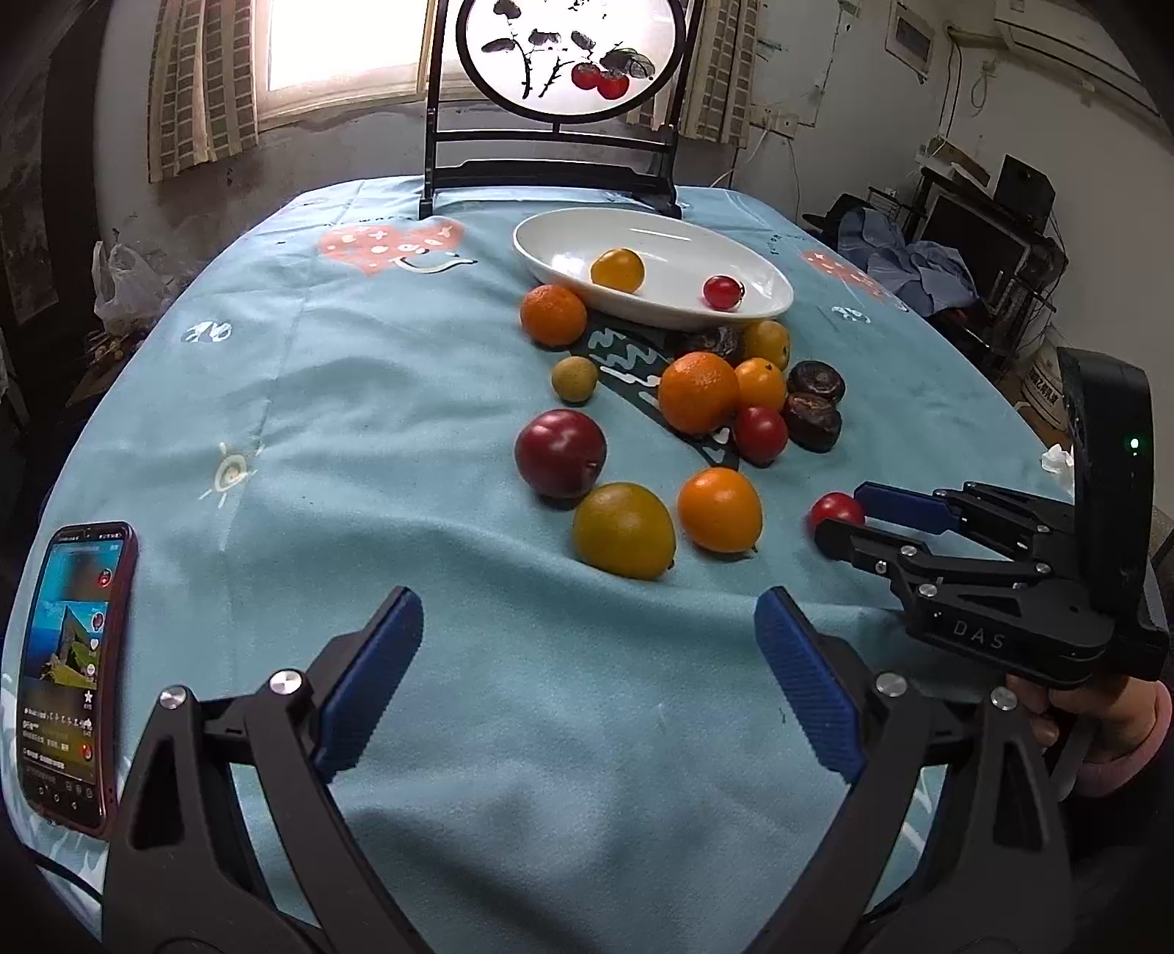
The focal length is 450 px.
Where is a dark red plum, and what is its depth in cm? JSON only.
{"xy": [562, 453], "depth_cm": 18.6}
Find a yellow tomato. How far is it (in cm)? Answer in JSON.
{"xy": [624, 530], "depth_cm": 16.1}
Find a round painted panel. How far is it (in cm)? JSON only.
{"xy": [549, 111], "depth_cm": 47.4}
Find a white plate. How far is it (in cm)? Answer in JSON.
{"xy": [762, 290], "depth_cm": 38.7}
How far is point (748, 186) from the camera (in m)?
1.16
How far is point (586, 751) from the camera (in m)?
0.13
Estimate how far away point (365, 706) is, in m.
0.07
